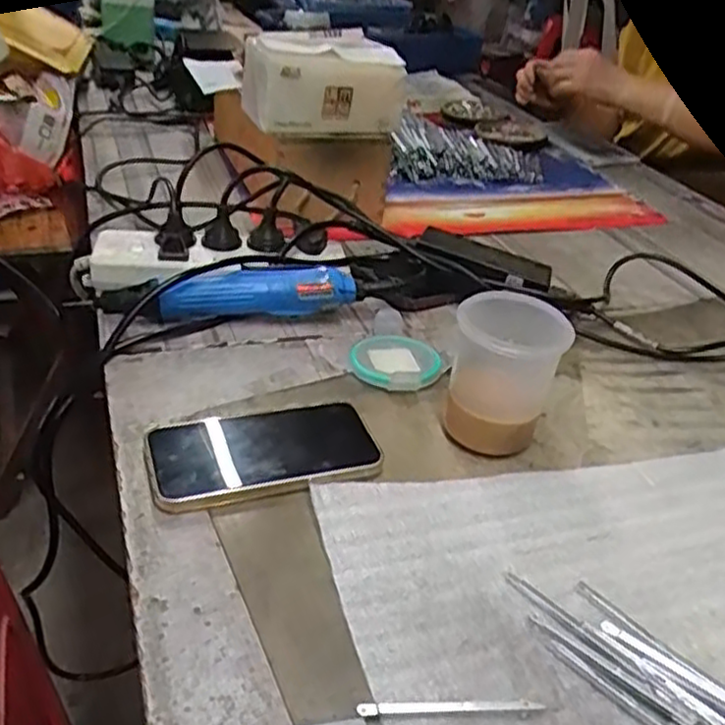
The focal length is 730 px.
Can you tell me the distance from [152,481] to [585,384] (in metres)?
0.34

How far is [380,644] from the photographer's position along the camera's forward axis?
373 mm

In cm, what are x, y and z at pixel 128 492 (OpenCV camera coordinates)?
(-14.2, 7.9, 44.4)

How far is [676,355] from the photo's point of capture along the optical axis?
2.061 ft

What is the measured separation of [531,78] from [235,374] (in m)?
0.82

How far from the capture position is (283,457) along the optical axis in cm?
47.0

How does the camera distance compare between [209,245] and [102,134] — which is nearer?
[209,245]

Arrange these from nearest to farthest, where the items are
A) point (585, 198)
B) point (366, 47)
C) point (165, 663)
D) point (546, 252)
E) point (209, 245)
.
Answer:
point (165, 663)
point (209, 245)
point (366, 47)
point (546, 252)
point (585, 198)

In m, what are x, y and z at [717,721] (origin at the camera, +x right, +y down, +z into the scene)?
(0.170, 0.172, 0.350)

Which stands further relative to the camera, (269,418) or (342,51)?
(342,51)

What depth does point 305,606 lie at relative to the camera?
38.6 centimetres

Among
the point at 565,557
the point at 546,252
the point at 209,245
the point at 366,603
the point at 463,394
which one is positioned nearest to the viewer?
the point at 366,603

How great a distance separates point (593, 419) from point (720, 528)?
0.12 metres

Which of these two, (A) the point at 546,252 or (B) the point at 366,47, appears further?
(A) the point at 546,252

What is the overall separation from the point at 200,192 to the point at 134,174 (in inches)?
3.53

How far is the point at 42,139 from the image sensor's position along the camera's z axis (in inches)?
33.14

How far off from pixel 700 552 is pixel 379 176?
47.2cm

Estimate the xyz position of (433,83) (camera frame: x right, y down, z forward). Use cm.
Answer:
(11.8, -46.1, 121.0)

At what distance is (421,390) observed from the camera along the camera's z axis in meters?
0.55

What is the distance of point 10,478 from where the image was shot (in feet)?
3.90

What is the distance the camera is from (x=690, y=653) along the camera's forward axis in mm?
391

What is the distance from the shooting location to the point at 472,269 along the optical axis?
2.169 ft

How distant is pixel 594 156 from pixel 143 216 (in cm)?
63.1
